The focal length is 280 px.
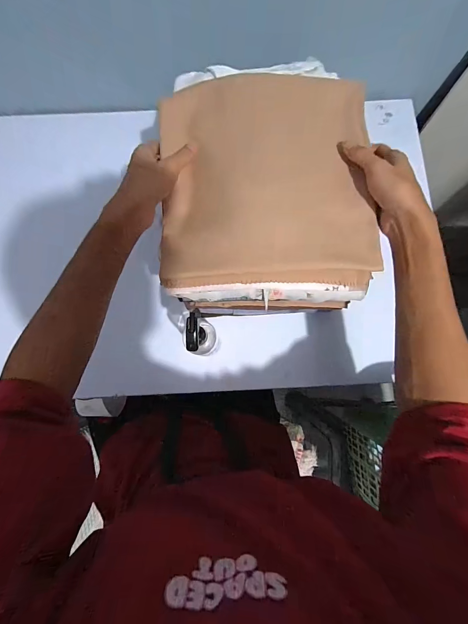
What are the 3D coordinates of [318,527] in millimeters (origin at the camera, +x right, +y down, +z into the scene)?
(84, 214, 281)

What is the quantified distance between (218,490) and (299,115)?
0.507 m

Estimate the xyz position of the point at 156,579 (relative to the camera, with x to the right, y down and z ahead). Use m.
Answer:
(-0.061, 0.209, 0.221)

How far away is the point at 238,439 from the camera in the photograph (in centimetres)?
49.7

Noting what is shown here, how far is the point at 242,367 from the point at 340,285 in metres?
0.252

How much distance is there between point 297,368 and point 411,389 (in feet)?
0.691

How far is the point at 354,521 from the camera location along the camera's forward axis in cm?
28.2

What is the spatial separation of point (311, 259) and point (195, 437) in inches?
14.08

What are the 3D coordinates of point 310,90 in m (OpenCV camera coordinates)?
(0.102, -0.296, 0.377)

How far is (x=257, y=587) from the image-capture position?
0.211 metres

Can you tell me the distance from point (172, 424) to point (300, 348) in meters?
0.273

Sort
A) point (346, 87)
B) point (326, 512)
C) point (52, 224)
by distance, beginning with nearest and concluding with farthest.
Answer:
point (326, 512) < point (346, 87) < point (52, 224)

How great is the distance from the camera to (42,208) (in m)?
0.589

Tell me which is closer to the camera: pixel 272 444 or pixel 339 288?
pixel 339 288

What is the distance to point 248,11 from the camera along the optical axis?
1.792ft

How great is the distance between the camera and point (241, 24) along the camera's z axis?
55.7 cm

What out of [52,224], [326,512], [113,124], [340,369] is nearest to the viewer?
[326,512]

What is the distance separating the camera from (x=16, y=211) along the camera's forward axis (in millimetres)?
555

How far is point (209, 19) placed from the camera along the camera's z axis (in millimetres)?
545

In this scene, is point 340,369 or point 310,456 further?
point 310,456

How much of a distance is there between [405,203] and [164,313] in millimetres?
409

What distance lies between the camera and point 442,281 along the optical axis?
304 mm

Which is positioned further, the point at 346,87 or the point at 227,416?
the point at 227,416
